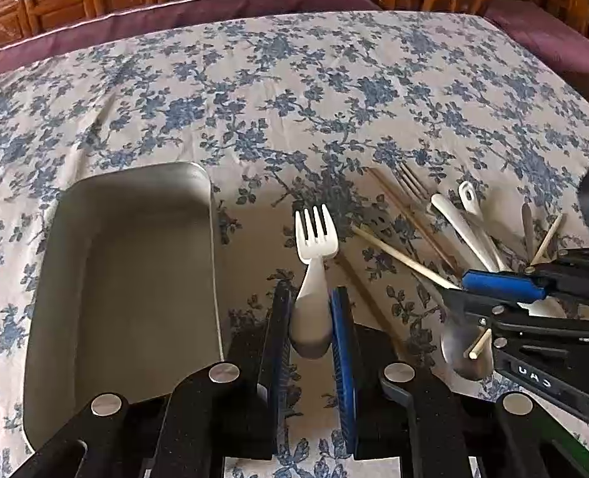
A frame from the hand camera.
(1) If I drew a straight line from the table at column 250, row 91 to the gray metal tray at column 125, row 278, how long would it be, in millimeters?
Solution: 271 millimeters
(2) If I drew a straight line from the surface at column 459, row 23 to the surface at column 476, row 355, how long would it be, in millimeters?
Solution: 647 millimeters
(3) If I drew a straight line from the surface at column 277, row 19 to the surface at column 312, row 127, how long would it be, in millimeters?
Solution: 325 millimeters
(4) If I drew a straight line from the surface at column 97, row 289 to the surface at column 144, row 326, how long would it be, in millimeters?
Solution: 53 millimeters
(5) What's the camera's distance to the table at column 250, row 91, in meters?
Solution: 0.431 meters
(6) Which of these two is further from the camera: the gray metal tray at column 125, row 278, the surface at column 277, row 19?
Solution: The surface at column 277, row 19
